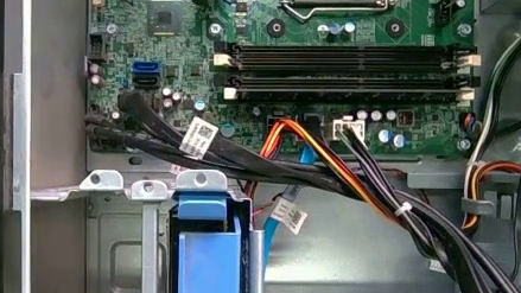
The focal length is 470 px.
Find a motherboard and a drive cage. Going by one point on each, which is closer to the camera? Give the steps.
Motherboard: at (294, 2), depth ≈ 29.4 cm
Drive cage: at (151, 288), depth ≈ 16.3 cm
Depths: 16.3 < 29.4
Closer to the camera: drive cage
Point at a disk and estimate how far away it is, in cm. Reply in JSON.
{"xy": [209, 267], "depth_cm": 16.0}
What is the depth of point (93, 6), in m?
0.300
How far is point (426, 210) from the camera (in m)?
0.242
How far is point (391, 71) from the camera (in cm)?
28.9
